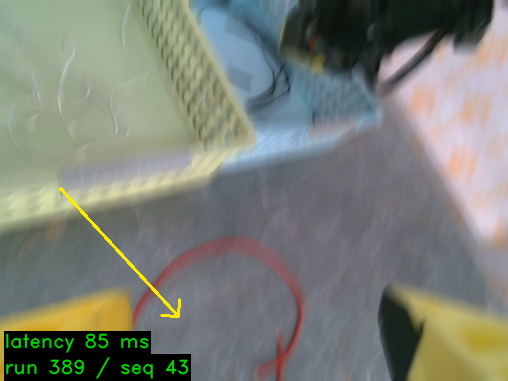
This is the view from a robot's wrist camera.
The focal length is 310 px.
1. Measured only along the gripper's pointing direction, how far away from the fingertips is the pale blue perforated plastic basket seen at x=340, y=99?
0.359 m
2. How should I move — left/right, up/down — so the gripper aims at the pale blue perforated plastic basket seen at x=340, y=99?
Right: 0.114 m, up: 0.001 m
